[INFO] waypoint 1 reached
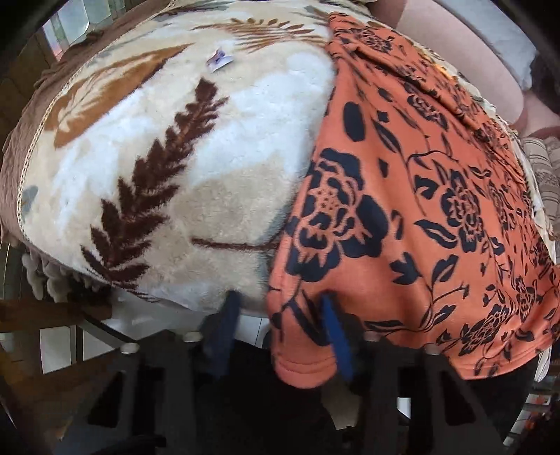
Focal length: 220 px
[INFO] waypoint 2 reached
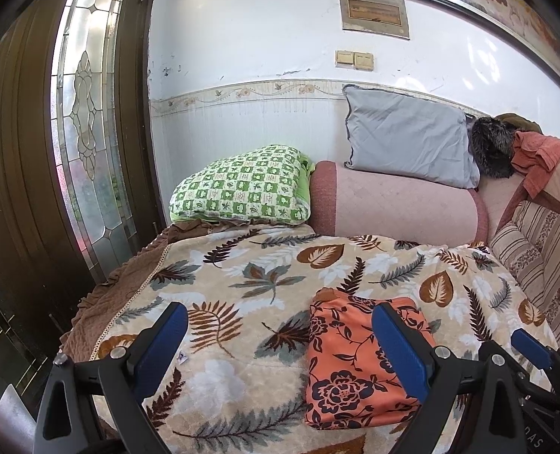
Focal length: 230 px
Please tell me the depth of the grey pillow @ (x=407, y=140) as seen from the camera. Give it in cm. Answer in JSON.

{"result_cm": 78.0}

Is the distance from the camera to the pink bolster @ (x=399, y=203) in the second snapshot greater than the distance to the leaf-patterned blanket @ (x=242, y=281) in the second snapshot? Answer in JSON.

{"result": true}

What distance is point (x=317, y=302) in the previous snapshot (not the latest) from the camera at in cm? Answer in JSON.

{"result_cm": 11.0}

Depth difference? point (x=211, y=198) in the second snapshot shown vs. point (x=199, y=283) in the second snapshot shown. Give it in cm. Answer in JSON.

{"result_cm": 22.0}

